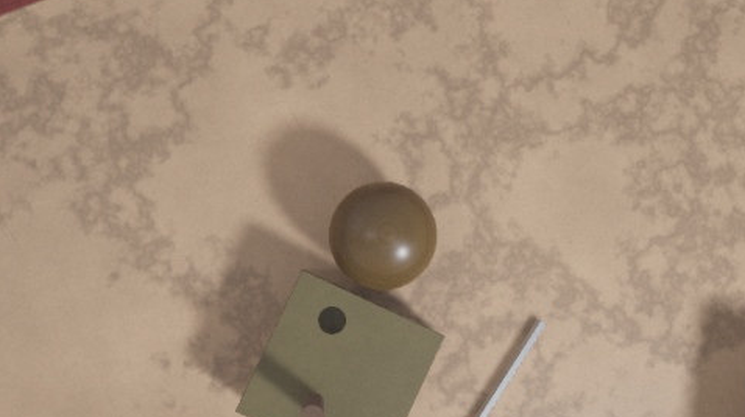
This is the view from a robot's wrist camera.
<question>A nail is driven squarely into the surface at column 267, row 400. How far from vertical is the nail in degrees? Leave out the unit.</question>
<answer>0</answer>
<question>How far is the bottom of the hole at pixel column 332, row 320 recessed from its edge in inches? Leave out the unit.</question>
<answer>0.6</answer>
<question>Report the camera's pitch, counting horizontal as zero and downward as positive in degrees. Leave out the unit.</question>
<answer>84</answer>
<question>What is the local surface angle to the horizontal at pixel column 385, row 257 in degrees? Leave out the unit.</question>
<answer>25</answer>
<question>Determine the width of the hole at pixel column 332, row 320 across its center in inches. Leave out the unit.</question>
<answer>0.6</answer>
